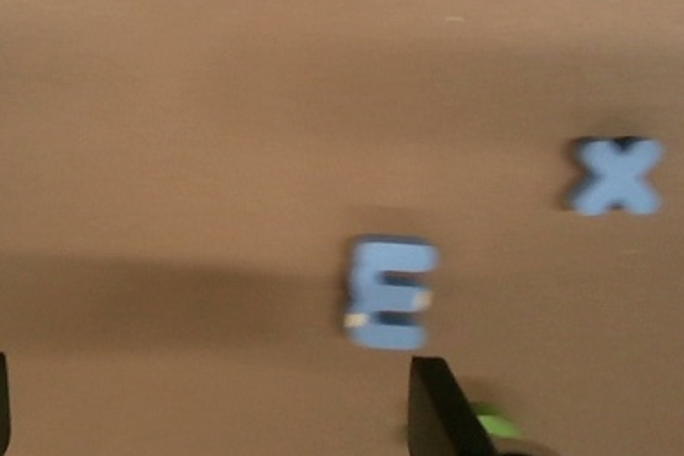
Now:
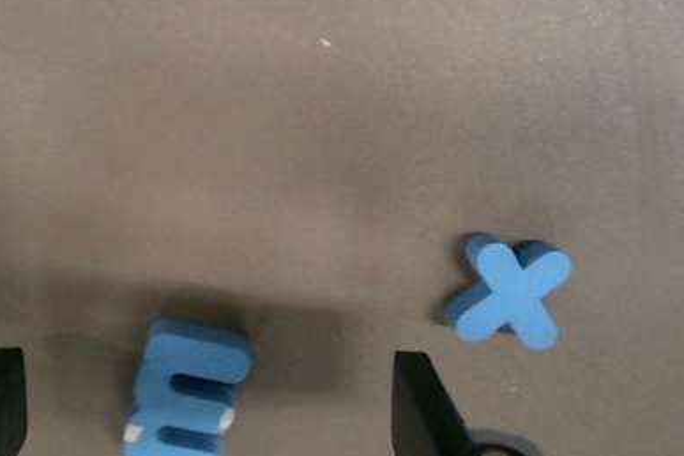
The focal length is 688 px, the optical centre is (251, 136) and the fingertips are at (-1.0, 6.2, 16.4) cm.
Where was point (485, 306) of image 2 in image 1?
[598, 190]
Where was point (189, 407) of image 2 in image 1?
[394, 294]
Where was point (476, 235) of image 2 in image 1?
[582, 139]
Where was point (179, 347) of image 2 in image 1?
[376, 252]
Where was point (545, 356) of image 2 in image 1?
[651, 221]
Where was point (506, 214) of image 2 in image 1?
[603, 120]
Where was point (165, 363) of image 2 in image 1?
[368, 265]
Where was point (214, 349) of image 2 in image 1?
[404, 248]
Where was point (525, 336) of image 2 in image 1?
[634, 206]
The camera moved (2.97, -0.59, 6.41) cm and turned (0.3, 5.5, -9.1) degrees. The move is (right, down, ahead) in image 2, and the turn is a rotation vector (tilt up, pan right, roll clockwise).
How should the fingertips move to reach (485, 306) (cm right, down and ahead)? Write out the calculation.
In image 1: (598, 190)
Lens distortion: small
Without the rotation = (598, 190) rotated by (-0.3, -5.5, 9.1) degrees = (507, 238)
Parallax in y = 238 - 306 = -68 px
Pixels from centre = 238 - 136 = 102 px
Depth = (focal length * move down - pixels from centre * move ahead) / parallax = (688 * (-0.59) - 102 * 6.41) / (-68) = (-405.92 - 653.82) / (-68) = -1059.74 / (-68) = 15.6 cm
Right of the camera = (x - centre x) * depth / focal length = (485 - 251) * 15.6 / 688 = 5.3 cm
Down from the camera = (y - centre y) * depth / focal length = (306 - 136) * 15.6 / 688 = 3.9 cm
Offset = (right, down, depth) - fingertips = (5.3, 3.9, 15.6) - (-1.0, 6.2, 16.4) = (6.3, -2.3, -0.8) cm
Between the fingers? no
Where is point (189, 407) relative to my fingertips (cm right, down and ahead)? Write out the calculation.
In image 1: (394, 294)
Lens distortion: small
Without the rotation = (394, 294) rotated by (-0.3, -5.5, 9.1) degrees = (300, 311)
Parallax in x = 300 - 189 = 111 px
Pixels from centre = 300 - 251 = 49 px
Depth = (focal length * move right - pixels from centre * move ahead) / parallax = (688 * 2.97 - 49 * 6.41) / 111 = (2043.36 - 314.09) / 111 = 1729.27 / 111 = 15.6 cm
Right of the camera = (x - centre x) * depth / focal length = (189 - 251) * 15.6 / 688 = -1.4 cm
Down from the camera = (y - centre y) * depth / focal length = (407 - 136) * 15.6 / 688 = 6.1 cm
Offset = (right, down, depth) - fingertips = (-1.4, 6.1, 15.6) - (-1.0, 6.2, 16.4) = (-0.4, -0.1, -0.8) cm
Between the fingers? yes
